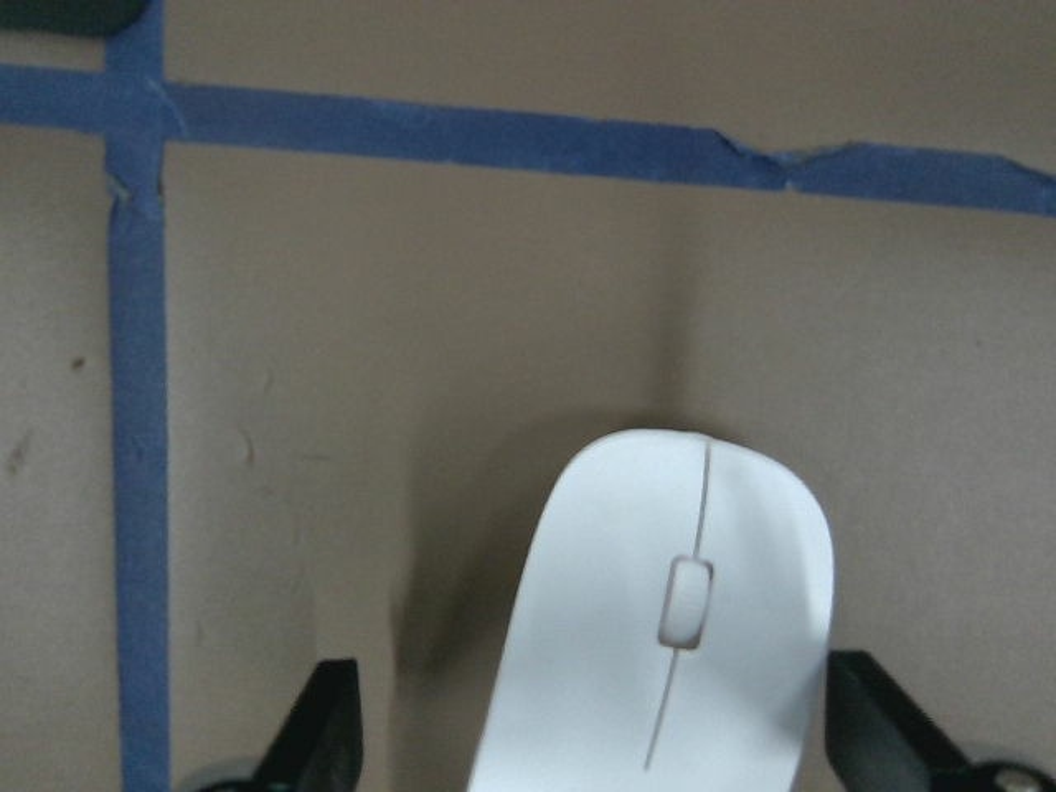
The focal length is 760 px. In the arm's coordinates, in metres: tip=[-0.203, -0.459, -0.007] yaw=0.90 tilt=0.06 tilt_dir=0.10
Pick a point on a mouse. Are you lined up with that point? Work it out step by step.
Mouse: pixel (662, 667)
Spot straight below the gripper: (589, 677)
Error right in the picture ≈ 0.010 m
Error up in the picture ≈ 0.014 m
Picture right, in the arm's axes = (cos(yaw), sin(yaw)) = (cos(0.90), sin(0.90)) = (0.622, 0.783)
Picture up, in the arm's axes = (-sin(yaw), cos(yaw)) = (-0.783, 0.622)
Move = error right × picture right + error up × picture up = 0.010 × (0.622, 0.783) + 0.014 × (-0.783, 0.622) = (-0.005, 0.017) m
Goal = tip + move = (-0.203, -0.459) + (-0.005, 0.017) = (-0.208, -0.442) m
Distance to move = √((-0.005)² + 0.017²) = 0.018 m
Lined up (within 0.02 m)? 0.018 < 0.02, so yes
